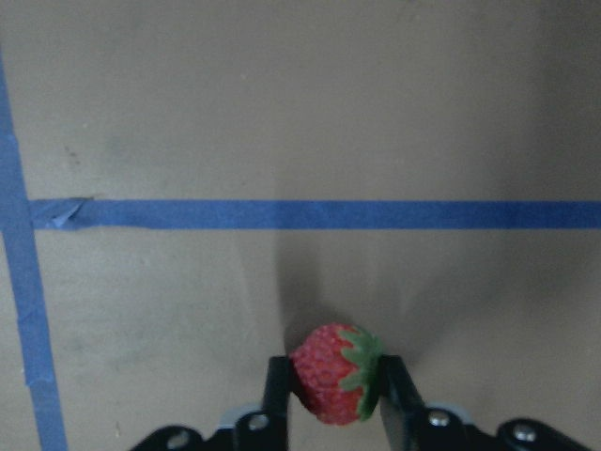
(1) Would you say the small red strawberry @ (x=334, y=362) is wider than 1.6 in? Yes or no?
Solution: no
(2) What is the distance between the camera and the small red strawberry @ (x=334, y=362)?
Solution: about 14 cm
